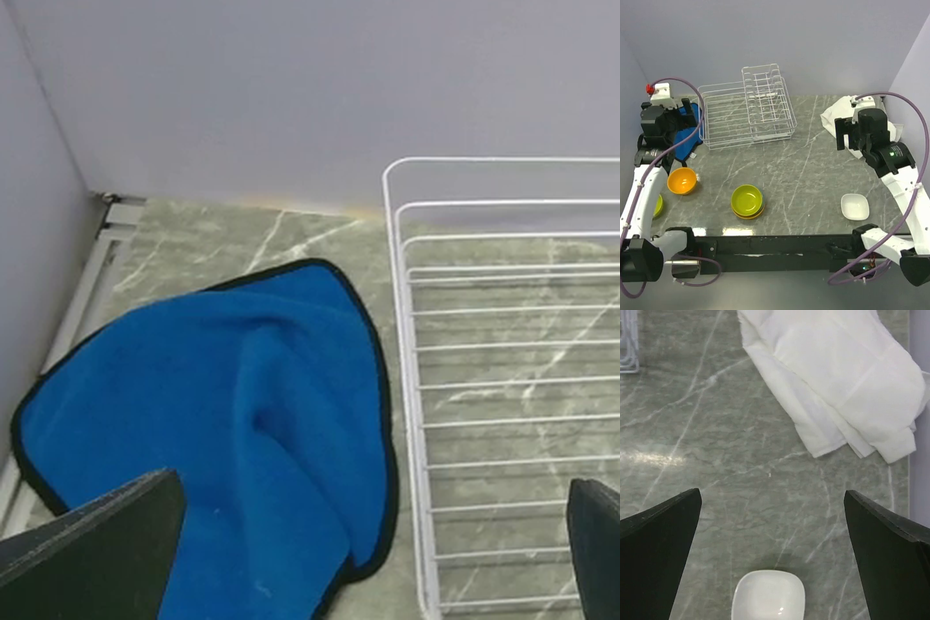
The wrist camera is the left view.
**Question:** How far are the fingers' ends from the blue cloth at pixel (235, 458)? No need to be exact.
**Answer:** Estimated at 0.29 m.

